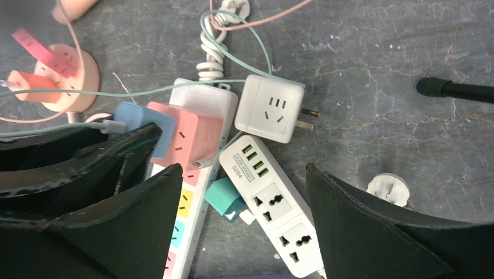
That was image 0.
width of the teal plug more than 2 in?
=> no
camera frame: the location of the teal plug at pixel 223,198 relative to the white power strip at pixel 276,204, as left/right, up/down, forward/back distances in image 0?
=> 2.3 in to the left; 0.2 in up; 0.4 in forward
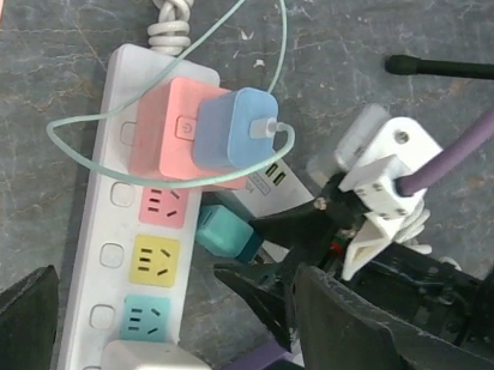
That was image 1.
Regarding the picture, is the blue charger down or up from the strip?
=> up
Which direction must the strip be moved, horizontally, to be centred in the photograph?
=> right
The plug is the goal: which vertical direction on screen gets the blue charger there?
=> down
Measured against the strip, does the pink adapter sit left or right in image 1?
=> right
